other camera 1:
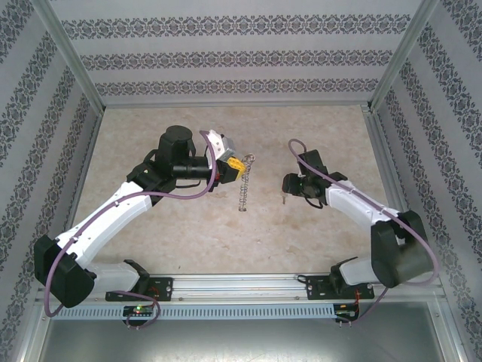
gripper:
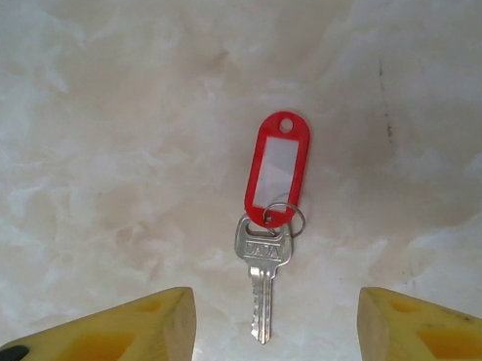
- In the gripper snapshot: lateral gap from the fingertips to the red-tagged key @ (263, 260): Left: 0.5 cm
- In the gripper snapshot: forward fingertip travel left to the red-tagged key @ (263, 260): 5.9 cm
